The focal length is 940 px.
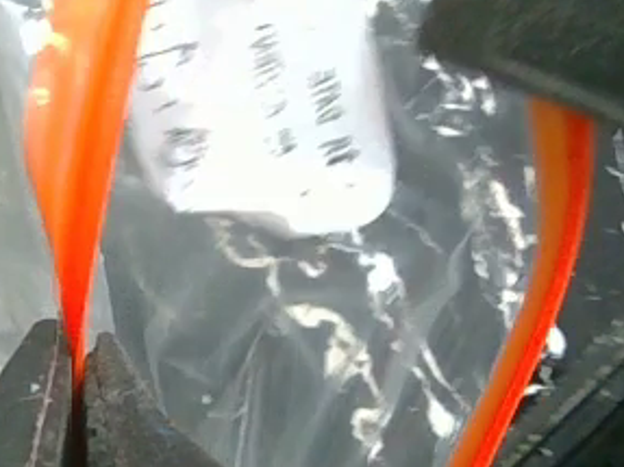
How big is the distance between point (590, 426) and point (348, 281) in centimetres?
15.4

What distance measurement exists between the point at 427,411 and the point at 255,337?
94 millimetres

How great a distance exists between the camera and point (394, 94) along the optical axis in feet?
1.61

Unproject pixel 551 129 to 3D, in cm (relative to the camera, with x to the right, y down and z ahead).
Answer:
(4.3, -2.0, 19.1)

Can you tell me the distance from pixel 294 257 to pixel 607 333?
18.8 cm

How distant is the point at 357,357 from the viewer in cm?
44.7

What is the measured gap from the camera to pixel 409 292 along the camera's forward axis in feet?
1.54

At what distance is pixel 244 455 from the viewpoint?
40.6 centimetres

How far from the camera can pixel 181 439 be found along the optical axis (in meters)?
0.10

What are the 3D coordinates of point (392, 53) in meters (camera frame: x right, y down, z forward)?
(0.038, -0.091, 0.496)

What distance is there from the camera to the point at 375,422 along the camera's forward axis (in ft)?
1.46

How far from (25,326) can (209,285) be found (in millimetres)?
88

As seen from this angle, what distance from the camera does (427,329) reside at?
0.47 metres

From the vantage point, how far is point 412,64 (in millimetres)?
500

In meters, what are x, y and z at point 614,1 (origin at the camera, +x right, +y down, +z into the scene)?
(0.047, -0.037, 0.165)

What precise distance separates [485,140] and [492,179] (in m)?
0.02

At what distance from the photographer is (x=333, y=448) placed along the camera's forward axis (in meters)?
0.43
